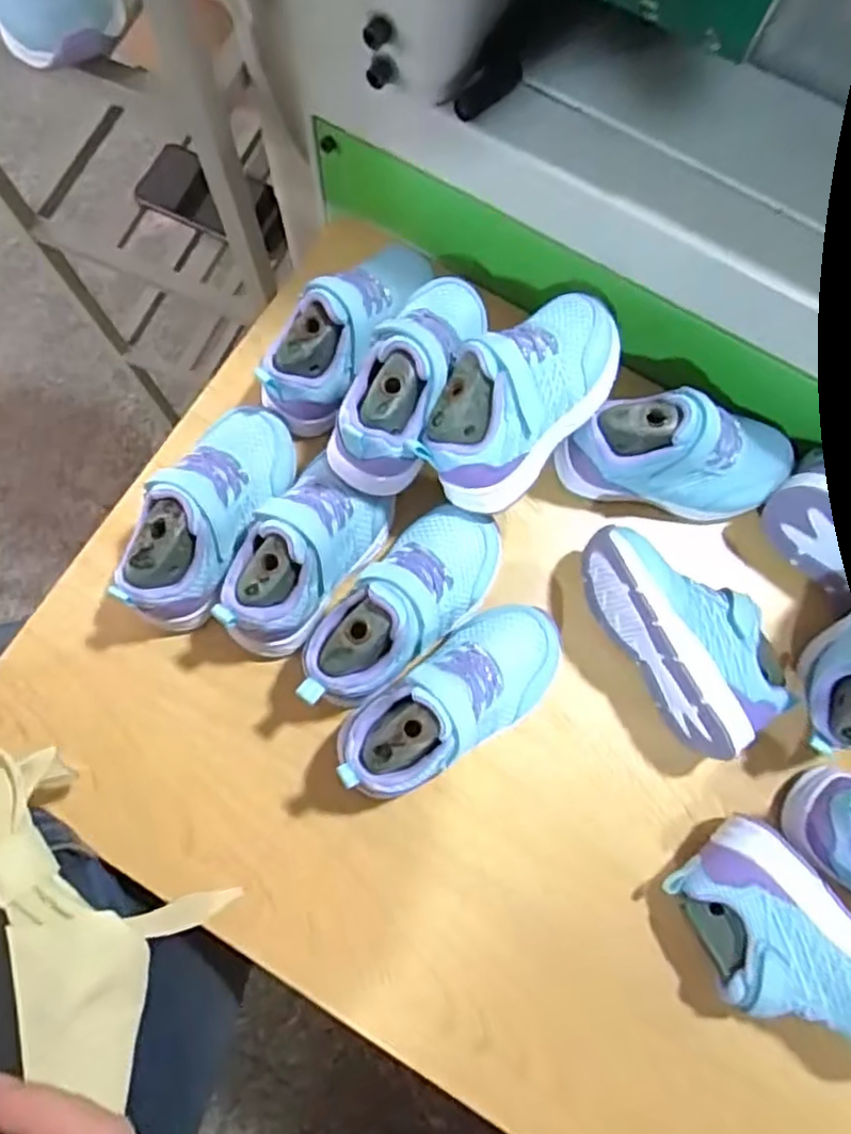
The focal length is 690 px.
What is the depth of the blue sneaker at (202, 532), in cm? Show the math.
Edges: (266, 409), (138, 613)
Real span across the view: about 15.3 cm
Apparent span = sqrt((266 - 138)^2 + (613 - 409)^2) = 241 px
Distance = focal length * real span / apparent span = 690 * 15.3 / 241 = 43.8 cm
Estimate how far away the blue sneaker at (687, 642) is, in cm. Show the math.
Edges: (603, 526), (749, 747)
Real span across the view: about 16.7 cm
Apparent span = sqrt((749 - 603)^2 + (747 - 526)^2) = 265 px
Distance = focal length * real span / apparent span = 690 * 16.7 / 265 = 43.5 cm
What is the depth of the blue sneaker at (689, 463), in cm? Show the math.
Edges: (572, 433), (788, 478)
Real span across the view: about 14.5 cm
Apparent span = sqrt((788 - 572)^2 + (478 - 433)^2) = 221 px
Distance = focal length * real span / apparent span = 690 * 14.5 / 221 = 45.3 cm
